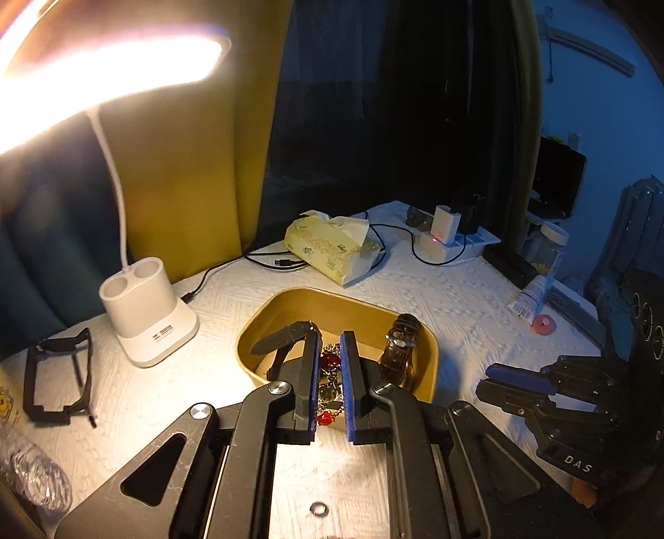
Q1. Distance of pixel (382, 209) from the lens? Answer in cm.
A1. 59.9 centimetres

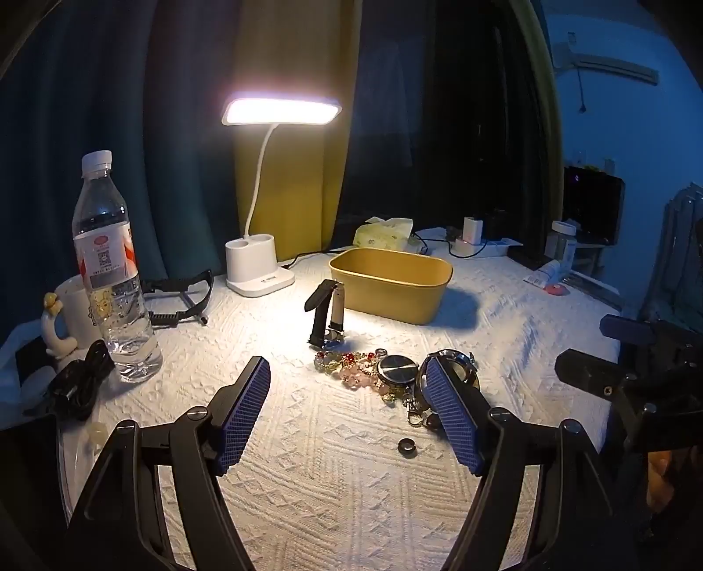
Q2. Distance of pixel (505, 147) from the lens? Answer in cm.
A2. 91.9 centimetres

